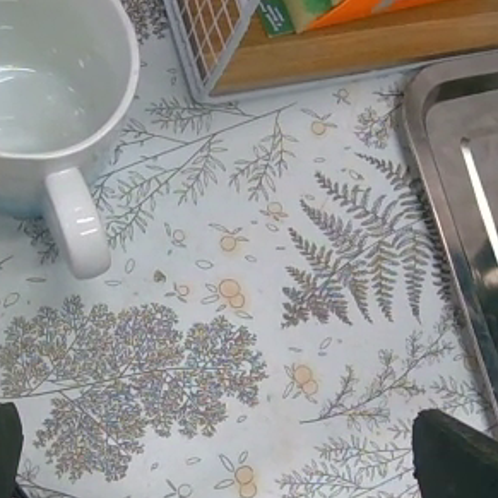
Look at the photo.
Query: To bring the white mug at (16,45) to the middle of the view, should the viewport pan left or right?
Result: left
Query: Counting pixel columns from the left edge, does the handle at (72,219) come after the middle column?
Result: no
